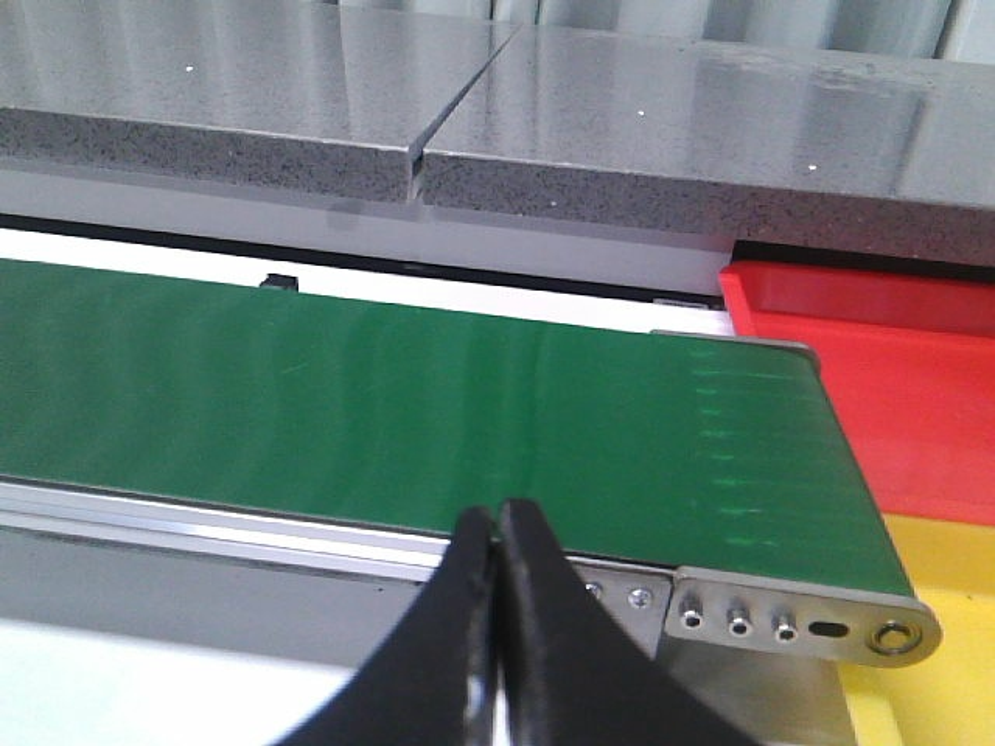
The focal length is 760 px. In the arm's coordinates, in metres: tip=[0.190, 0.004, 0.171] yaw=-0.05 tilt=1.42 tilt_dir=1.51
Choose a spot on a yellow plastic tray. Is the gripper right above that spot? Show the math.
Yellow plastic tray: pixel (930, 703)
Going straight down, the gripper lands: below the image
Gap right in the image ≈ 0.163 m
Gap up in the image ≈ 0.098 m
Image right, in the arm's axes = (cos(yaw), sin(yaw)) = (cos(-0.05), sin(-0.05)) = (0.999, -0.050)
Image up, in the arm's axes = (-sin(yaw), cos(yaw)) = (0.050, 0.999)
Move = gap right * image right + gap up * image up = 0.163 * (0.999, -0.050) + 0.098 * (0.050, 0.999) = (0.168, 0.090) m
New position = tip + move = (0.190, 0.004) + (0.168, 0.090) = (0.358, 0.094) m
Distance to move = sqrt(0.168^2 + 0.090^2) = 0.191 m
Lined up (within 0.02 m)? 0.191 >= 0.02, so no
